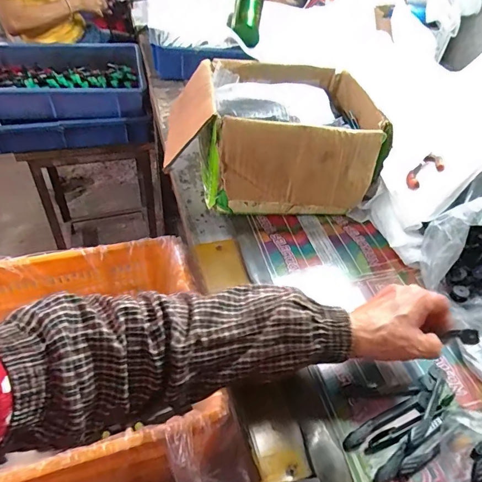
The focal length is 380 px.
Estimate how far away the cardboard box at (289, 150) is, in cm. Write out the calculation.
Opposite edges: (166, 137), (392, 137)
True size ~ 34.0 cm
Size in the image = 392 - 166 = 226 px
Distance from the camera = focal length * true size / size in the image = 380 * 34.0 / 226 = 57.2 cm
